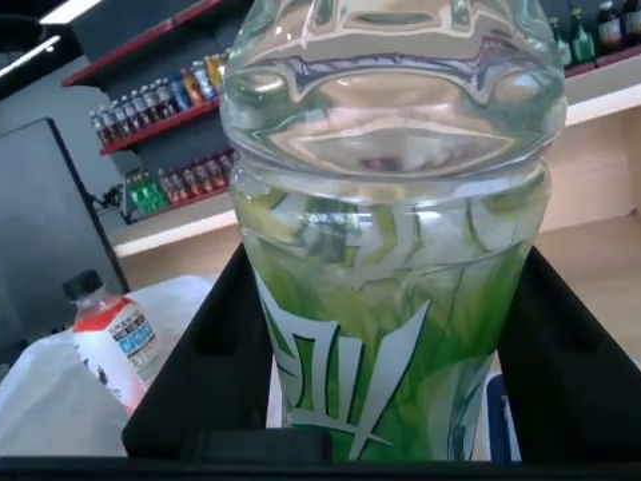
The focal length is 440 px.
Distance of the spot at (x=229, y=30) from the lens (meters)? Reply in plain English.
Close to 1.82 m.
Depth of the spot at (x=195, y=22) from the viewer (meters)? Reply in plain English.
About 1.79 m from the camera.
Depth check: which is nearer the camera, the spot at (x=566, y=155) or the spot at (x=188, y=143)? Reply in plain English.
The spot at (x=566, y=155), I think.
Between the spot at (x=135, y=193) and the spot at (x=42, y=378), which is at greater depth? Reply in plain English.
The spot at (x=135, y=193) is farther.
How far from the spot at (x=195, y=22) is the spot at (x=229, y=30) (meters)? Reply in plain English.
Looks like 0.13 m.
